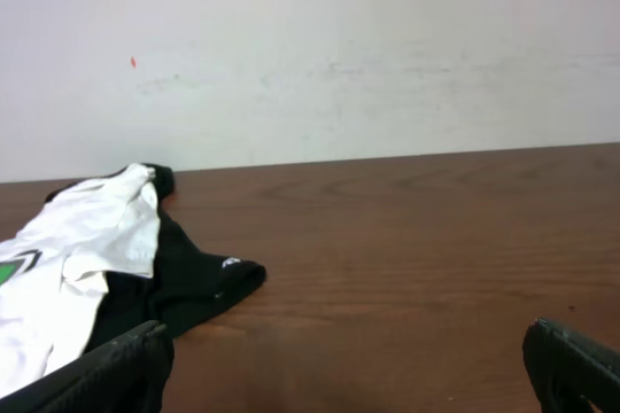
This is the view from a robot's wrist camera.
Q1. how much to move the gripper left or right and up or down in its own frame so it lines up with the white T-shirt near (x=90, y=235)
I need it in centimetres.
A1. The in-plane displacement from the gripper axis to the white T-shirt near (x=90, y=235) amounts to 26.3 cm to the left and 11.9 cm down.

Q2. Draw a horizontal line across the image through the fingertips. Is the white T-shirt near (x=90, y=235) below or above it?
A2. The white T-shirt near (x=90, y=235) appears above the fingertips in the image.

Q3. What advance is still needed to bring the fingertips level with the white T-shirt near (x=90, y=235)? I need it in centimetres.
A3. I'd say 25.3 cm.

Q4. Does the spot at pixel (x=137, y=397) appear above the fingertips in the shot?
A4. No.

